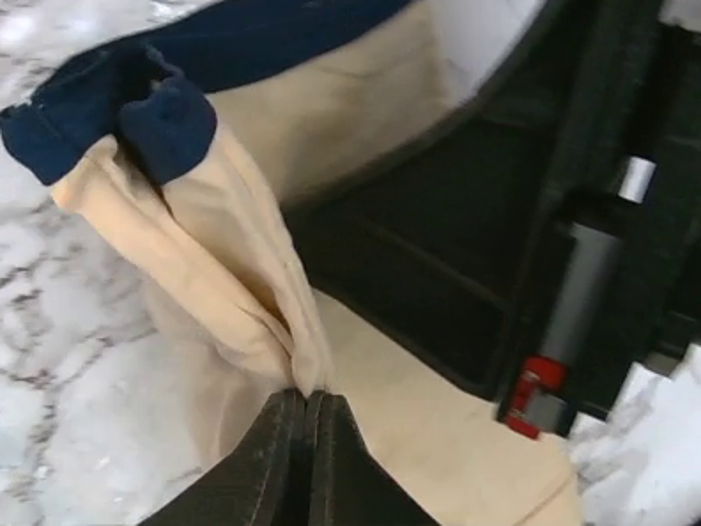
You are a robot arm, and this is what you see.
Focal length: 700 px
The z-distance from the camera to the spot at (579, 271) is 12.8 centimetres.
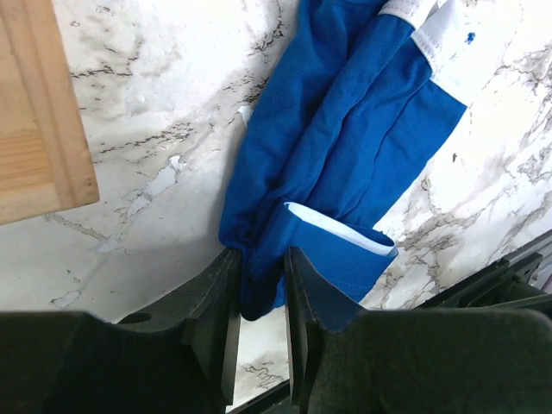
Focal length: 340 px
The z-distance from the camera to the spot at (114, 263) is 12.6 centimetres.
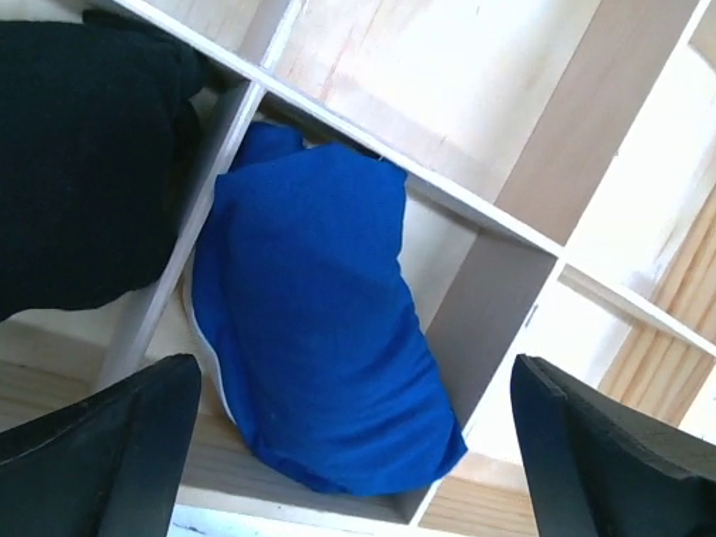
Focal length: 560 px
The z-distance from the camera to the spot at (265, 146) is 13.7 centimetres.
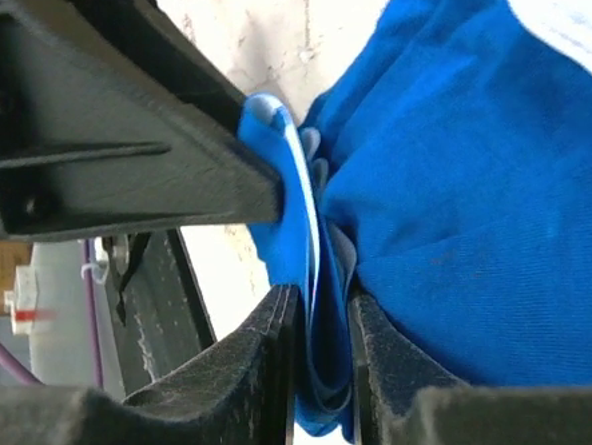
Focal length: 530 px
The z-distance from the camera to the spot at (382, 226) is 12.8 centimetres.
